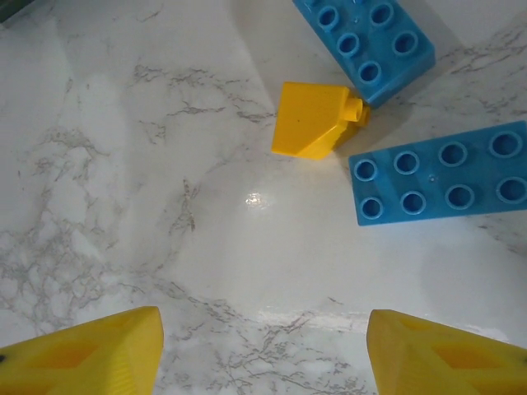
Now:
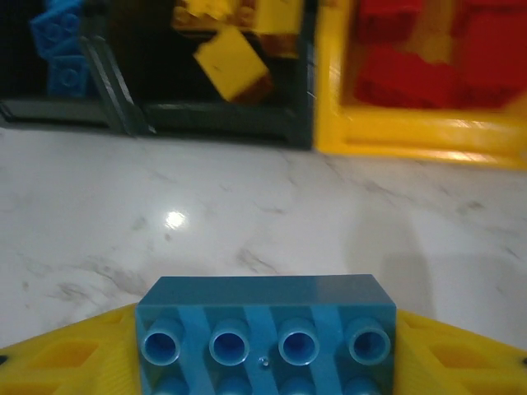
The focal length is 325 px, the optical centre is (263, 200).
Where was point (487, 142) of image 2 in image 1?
out of view
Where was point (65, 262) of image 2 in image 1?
[35, 143]
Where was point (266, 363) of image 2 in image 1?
moved
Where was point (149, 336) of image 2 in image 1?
on the gripper
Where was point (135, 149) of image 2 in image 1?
[54, 23]
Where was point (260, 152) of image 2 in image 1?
out of view
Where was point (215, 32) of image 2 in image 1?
out of view
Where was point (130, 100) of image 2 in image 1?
out of view
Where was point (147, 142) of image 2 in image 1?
[60, 12]
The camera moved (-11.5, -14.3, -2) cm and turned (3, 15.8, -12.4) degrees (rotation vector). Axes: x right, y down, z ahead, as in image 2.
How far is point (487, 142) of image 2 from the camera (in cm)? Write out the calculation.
In image 1: out of view, so can't triangulate
Depth ≈ 16.1 cm
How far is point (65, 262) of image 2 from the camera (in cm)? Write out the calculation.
In image 1: (35, 143)
Lens distortion: small
Without the rotation = (35, 143) rotated by (-3, -15.8, 12.4) degrees = (-107, 75)
Shift in y = 75 − 262 = -187 px
Pixels from centre = 75 − 200 = -125 px
Depth = (focal length × move down − pixels from centre × move ahead) / shift = (325 × (-14.3) − (-125) × (-2)) / (-187) = (-4647.5 − 250) / (-187) = -4897.5 / (-187) = 26.2 cm
